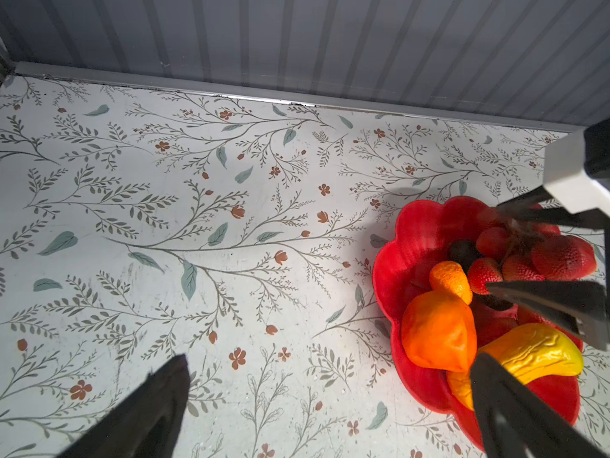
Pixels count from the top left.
* **the fruit bowl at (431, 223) L/R of the fingertips:** Right
* **end effector to the orange round at (448, 276) axial:** 192 millimeters
* **fingers to the fruit bowl forward along the tool axis:** 256 millimeters
* **L/R of the orange round at (448, 276) w.r.t. gripper:** Right
